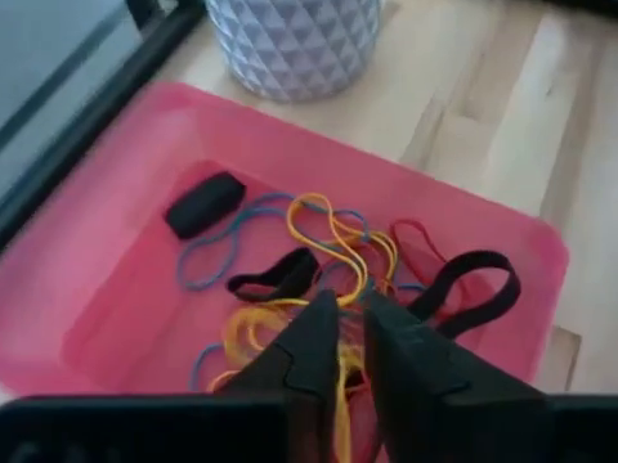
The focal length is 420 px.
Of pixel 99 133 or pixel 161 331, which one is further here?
pixel 99 133

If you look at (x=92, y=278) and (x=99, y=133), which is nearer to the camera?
(x=92, y=278)

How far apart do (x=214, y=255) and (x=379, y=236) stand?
0.360 ft

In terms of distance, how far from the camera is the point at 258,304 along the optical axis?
0.828 ft

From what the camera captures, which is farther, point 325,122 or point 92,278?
point 325,122

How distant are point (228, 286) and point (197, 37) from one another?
244mm

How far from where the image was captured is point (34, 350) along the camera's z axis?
0.247 meters

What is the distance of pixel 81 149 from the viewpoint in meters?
0.312

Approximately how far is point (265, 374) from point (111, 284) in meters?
0.244

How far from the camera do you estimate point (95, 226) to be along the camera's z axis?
292mm

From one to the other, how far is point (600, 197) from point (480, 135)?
91 mm

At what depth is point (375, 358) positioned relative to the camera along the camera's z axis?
0.086m

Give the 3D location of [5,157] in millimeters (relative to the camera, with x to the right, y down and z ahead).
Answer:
(-871, -212, 1197)

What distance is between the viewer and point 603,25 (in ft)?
1.152

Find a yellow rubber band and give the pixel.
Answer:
(345, 369)

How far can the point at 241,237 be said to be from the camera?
0.282 meters

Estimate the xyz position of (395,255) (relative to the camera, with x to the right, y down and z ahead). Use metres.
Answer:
(0.055, 0.015, 0.265)

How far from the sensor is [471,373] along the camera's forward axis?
63 mm
